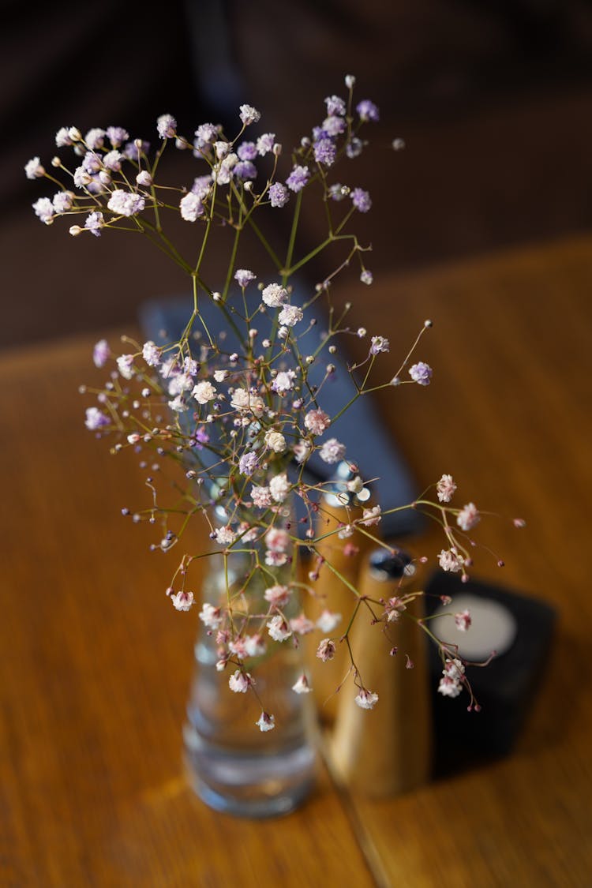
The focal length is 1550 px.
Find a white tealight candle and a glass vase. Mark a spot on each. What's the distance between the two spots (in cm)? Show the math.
White tealight candle: at (481, 627), depth ≈ 80.0 cm
Glass vase: at (234, 717), depth ≈ 73.3 cm
Gap in the image plane ≈ 13.0 cm
Depth gap = 80.0 - 73.3 = 6.7 cm
Straight-line distance = √(gap in the image plane² + depth gap²) = √(13.0² + 6.7²) = 14.6 cm
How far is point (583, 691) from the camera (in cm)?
82.3
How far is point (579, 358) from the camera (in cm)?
105.1
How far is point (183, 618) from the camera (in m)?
0.86
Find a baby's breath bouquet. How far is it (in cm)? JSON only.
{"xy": [252, 382], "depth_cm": 67.3}
